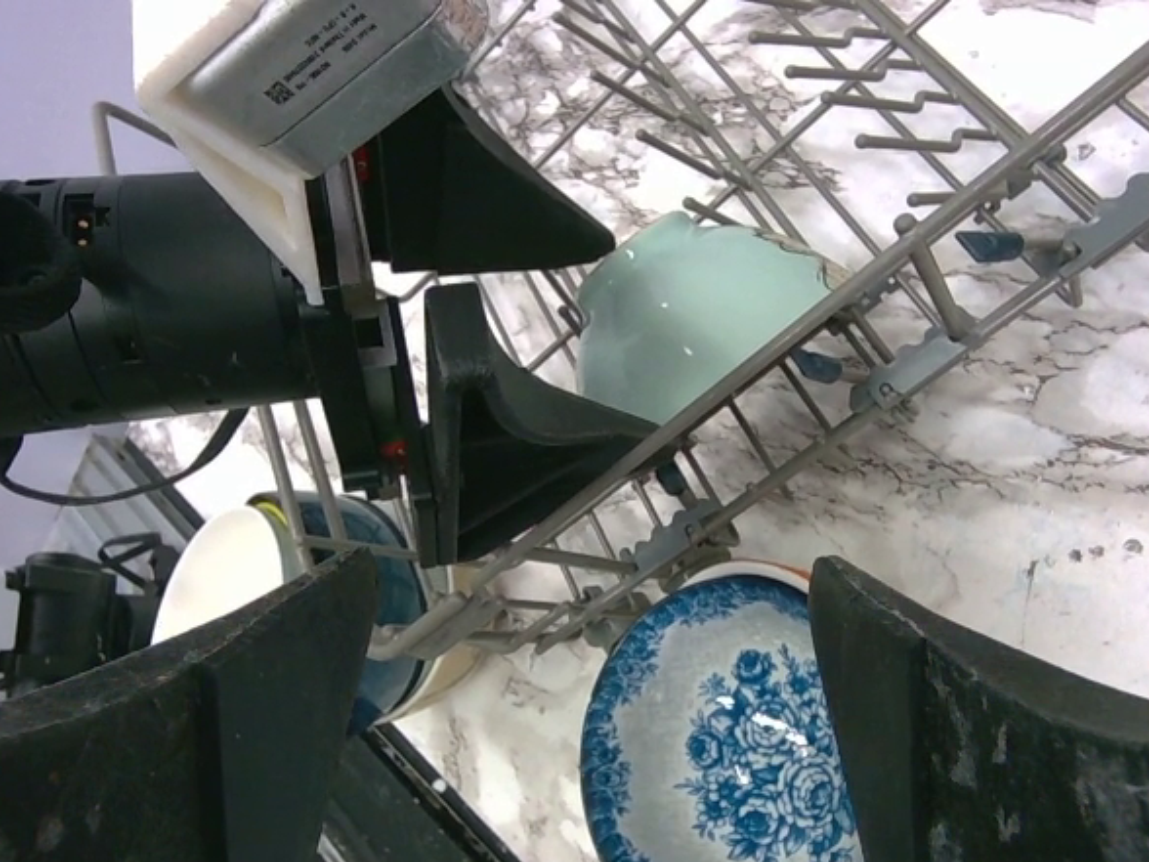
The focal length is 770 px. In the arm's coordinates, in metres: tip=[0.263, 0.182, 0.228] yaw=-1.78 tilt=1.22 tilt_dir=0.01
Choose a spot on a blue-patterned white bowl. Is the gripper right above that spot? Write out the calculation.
Blue-patterned white bowl: pixel (714, 782)
Where the gripper would land: (869, 639)
Gap right in the image ≈ -0.052 m
Gap up in the image ≈ -0.054 m
Image right, in the arm's axes = (cos(yaw), sin(yaw)) = (cos(-1.78), sin(-1.78)) = (-0.208, -0.978)
Image up, in the arm's axes = (-sin(yaw), cos(yaw)) = (0.978, -0.208)
Move = gap right × image right + gap up × image up = -0.052 × (-0.208, -0.978) + (-0.054) × (0.978, -0.208) = (-0.042, 0.062) m
Goal = tip + move = (0.263, 0.182) + (-0.042, 0.062) = (0.221, 0.244) m
Distance to move = √((-0.042)² + 0.062²) = 0.075 m
Lined up (within 0.02 m)? 0.075 ≥ 0.02, so no
